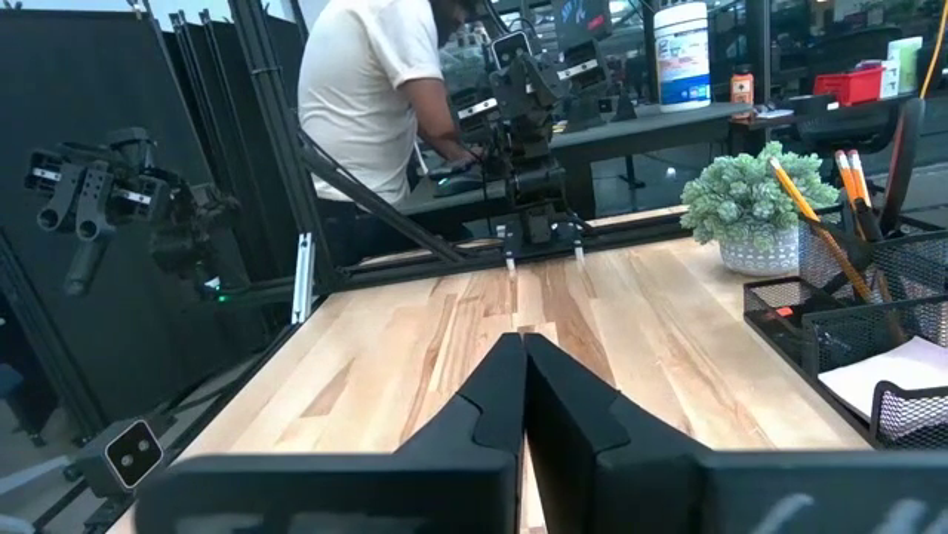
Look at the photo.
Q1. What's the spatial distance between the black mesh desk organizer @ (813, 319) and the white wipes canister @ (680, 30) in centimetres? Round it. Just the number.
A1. 87

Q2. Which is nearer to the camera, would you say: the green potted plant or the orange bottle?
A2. green potted plant

